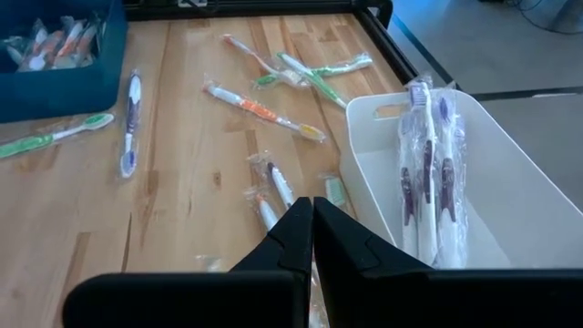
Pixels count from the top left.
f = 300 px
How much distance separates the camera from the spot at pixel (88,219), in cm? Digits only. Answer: 27.7
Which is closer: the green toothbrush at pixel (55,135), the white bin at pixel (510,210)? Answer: white bin
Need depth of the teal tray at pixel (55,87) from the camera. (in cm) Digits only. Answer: 33.0
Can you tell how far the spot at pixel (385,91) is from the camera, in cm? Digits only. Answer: 42.7
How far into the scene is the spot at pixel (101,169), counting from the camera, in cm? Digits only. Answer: 31.4
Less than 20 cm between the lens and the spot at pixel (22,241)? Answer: No
